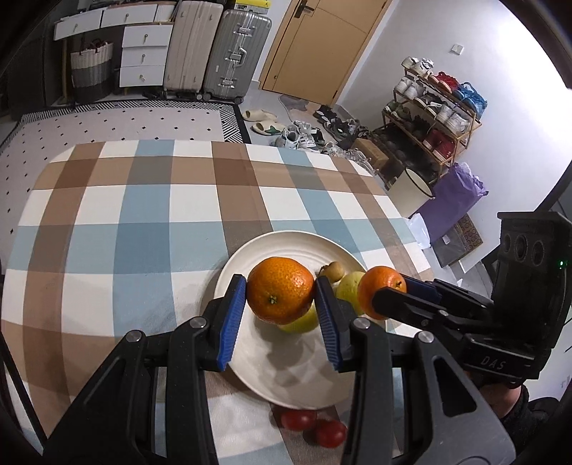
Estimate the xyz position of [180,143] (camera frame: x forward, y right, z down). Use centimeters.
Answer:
(37.9, -19.5, -15.9)

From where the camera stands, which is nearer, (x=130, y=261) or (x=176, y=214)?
(x=130, y=261)

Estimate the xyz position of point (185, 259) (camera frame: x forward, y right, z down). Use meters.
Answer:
(0.250, -0.117, 0.043)

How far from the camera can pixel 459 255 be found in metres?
1.287

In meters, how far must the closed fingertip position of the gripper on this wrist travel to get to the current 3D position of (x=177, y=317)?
0.149

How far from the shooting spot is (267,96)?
2113 mm

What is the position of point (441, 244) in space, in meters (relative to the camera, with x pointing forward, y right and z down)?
(1.411, 1.287, 0.156)

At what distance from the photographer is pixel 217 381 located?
0.582 ft

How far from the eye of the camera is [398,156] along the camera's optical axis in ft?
5.103

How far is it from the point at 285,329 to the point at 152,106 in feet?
6.013

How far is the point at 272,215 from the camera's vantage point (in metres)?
0.349

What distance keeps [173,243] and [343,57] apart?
2.817 metres

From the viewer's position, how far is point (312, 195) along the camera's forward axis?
0.420 m

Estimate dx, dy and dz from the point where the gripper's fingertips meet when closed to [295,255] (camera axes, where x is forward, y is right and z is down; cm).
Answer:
(17.5, 2.1, 0.9)

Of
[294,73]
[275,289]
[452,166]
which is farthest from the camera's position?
[294,73]

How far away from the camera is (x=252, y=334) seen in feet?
0.727

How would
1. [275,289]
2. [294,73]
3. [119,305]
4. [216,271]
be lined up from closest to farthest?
[275,289] → [119,305] → [216,271] → [294,73]

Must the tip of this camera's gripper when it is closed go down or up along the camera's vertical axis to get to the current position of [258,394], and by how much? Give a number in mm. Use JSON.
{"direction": "down", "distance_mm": 122}

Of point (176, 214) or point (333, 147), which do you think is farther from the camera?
point (333, 147)

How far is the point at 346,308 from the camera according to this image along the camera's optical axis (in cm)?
8.9

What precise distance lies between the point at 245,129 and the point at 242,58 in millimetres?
651

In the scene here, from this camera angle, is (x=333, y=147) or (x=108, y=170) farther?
(x=333, y=147)

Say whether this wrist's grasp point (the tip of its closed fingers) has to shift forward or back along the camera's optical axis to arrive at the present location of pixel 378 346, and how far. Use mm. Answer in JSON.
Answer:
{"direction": "back", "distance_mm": 70}

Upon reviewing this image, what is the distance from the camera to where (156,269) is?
22.8 cm

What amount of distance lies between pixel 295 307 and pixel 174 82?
1.960 meters

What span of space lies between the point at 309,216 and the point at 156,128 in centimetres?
134.0

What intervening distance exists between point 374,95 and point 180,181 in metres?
2.543
